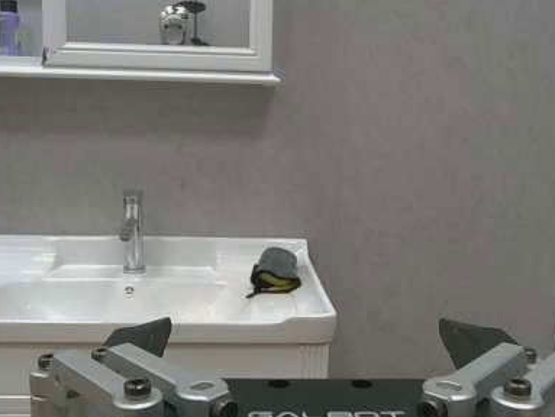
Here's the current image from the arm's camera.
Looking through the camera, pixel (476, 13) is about one thousand three hundred twenty-three millimetres away.
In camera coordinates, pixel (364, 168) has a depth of one thousand three hundred sixty-five millimetres.
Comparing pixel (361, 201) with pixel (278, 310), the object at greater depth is pixel (361, 201).
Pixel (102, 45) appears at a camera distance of one thousand one hundred sixty-nine millimetres.
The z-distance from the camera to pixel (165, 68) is one thousand one hundred eighty-eight millimetres.
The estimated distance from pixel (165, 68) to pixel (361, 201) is five hundred fifty-six millimetres.
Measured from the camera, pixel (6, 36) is one thousand one hundred eighty-four millimetres away.
